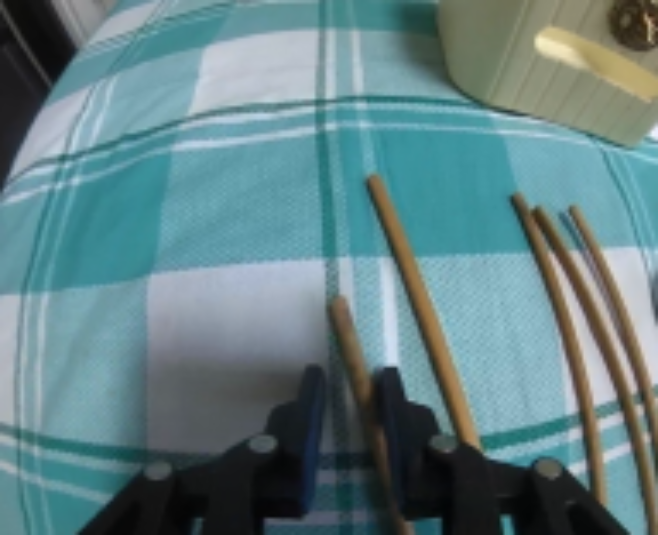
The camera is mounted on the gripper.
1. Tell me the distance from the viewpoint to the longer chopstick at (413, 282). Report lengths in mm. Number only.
130
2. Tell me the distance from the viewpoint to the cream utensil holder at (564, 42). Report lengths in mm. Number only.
115
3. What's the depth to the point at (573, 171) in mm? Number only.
152
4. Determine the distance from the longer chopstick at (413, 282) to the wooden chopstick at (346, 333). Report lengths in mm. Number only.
32
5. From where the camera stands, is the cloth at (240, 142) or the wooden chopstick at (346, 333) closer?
wooden chopstick
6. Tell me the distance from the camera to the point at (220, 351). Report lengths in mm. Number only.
126
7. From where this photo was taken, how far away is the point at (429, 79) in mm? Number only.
179
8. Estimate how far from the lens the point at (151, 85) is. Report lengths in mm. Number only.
190
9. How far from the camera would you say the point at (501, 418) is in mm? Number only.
111
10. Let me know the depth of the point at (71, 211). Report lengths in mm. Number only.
156
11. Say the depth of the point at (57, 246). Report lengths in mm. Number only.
148
